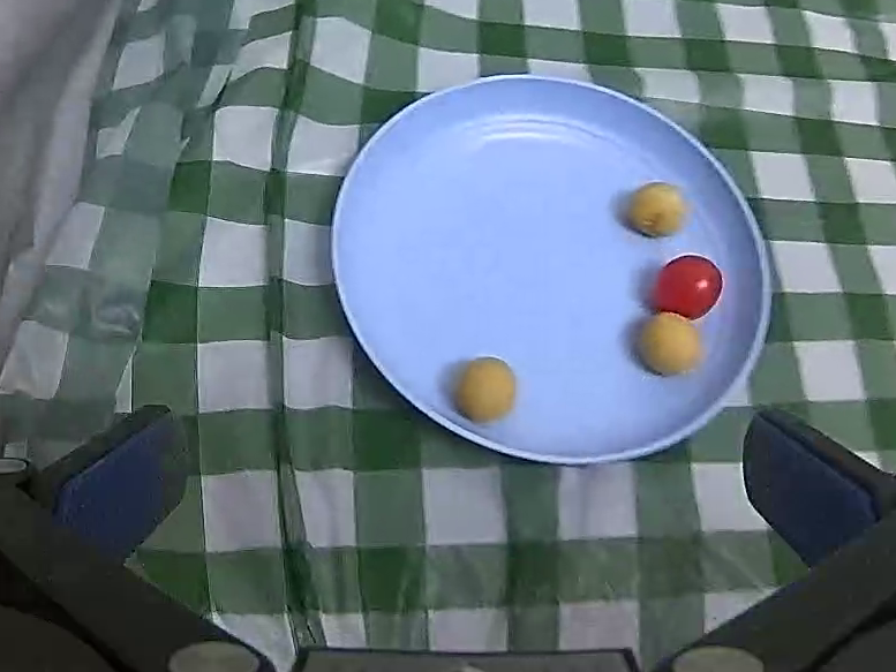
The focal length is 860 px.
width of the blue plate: 19.6 centimeters
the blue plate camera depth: 39.7 centimeters
